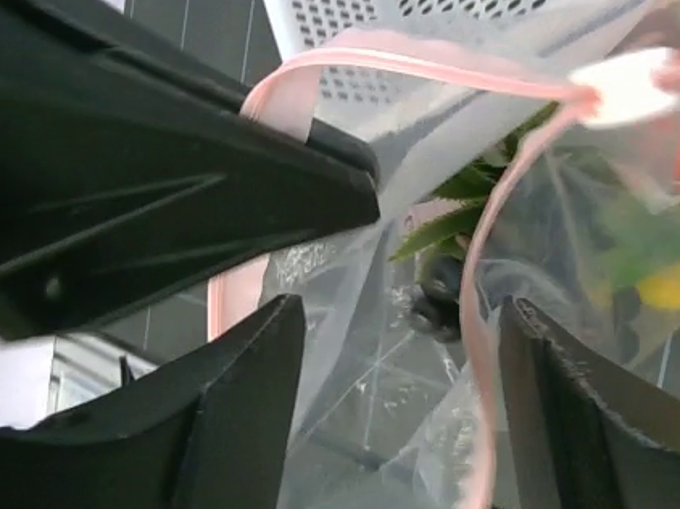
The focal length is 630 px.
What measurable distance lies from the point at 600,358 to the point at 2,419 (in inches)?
33.71

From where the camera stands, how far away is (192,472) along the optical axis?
8.1 centimetres

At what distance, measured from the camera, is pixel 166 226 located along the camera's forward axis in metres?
0.134

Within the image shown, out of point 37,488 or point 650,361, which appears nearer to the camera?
point 37,488

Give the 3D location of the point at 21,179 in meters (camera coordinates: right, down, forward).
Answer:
(-0.057, -0.014, 0.120)

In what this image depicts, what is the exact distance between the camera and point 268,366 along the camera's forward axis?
0.388ft

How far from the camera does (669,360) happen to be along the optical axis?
0.365 m

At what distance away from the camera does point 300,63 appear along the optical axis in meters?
0.121

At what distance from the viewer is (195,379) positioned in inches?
3.72

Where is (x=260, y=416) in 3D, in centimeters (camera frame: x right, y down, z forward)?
(-1.4, 2.8, 11.3)

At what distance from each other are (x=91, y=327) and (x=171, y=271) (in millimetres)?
21

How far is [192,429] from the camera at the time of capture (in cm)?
8.1

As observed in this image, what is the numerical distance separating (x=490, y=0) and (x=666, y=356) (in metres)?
0.271

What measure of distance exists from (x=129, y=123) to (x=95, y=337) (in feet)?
2.381

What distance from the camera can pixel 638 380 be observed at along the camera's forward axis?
94 mm

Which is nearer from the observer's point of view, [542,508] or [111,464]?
[111,464]

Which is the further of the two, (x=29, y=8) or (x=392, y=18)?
(x=392, y=18)
